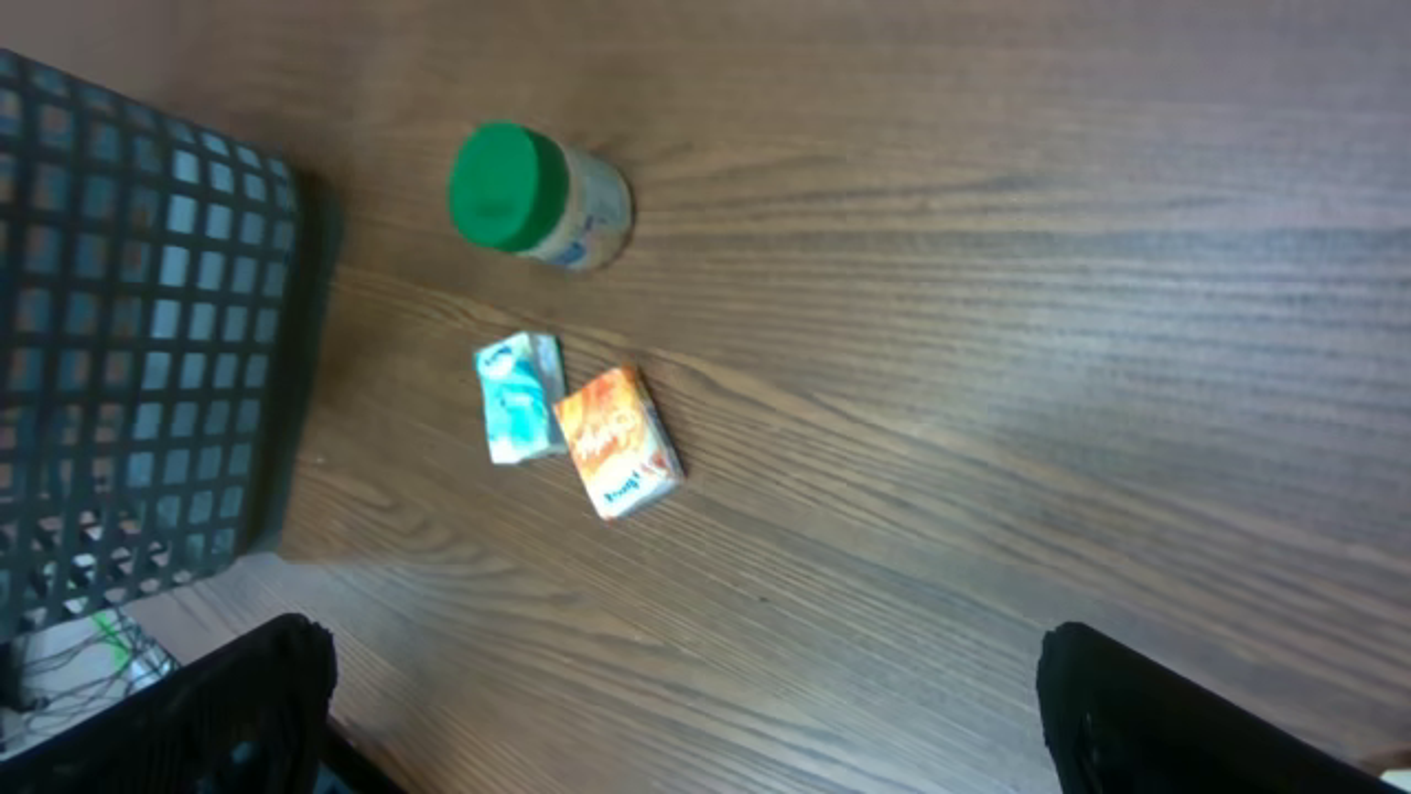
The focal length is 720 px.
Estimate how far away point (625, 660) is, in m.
0.427
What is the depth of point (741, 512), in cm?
38.9
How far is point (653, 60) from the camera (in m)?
0.423
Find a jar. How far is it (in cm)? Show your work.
Pixel: (541, 199)
Edge pixels: (455, 168), (625, 236)
Apparent size = √((625 − 455)² + (236 − 168)²) = 183 px
Real size ≈ 9.8 cm
Depth = focal length × real size / apparent size = 720 × 9.8 / 183 = 38.6 cm
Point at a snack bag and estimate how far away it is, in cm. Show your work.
Pixel: (620, 444)
Edge pixels: (590, 381), (644, 502)
Apparent size = √((644 − 590)² + (502 − 381)²) = 133 px
Real size ≈ 7.6 cm
Depth = focal length × real size / apparent size = 720 × 7.6 / 133 = 41.1 cm
